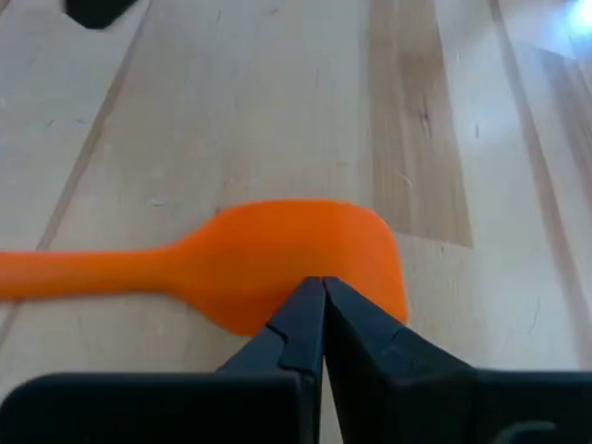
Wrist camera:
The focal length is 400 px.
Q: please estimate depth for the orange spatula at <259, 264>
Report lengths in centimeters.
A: roughly 11 centimeters
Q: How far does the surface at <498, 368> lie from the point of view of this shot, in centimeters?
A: roughly 11 centimeters
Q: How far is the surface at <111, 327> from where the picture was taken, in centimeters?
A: roughly 10 centimeters
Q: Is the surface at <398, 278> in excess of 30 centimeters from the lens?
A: no
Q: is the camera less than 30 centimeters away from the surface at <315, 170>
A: yes
